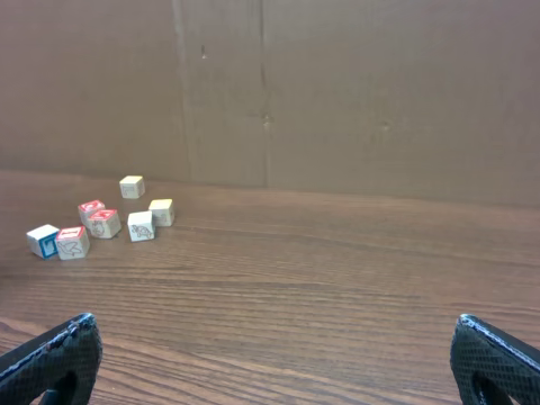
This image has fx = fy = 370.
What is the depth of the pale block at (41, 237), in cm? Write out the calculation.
True size ≈ 4.1 cm
Endpoints: (40, 256), (43, 225)
Size in pixels = √((43 - 40)² + (256 - 225)²) = 31 px
Depth = focal length × true size / size in pixels = 370 × 4.1 / 31 = 48.9 cm
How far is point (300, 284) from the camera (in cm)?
40.7
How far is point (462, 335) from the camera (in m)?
0.090
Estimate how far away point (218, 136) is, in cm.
63.8
